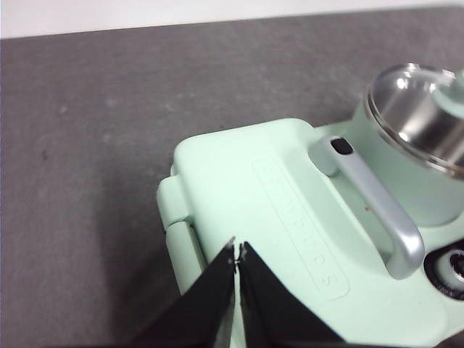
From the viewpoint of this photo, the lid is 0.342 m away.
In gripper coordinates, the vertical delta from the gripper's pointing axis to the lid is 0.020 m up.
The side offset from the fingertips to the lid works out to 0.182 m right.
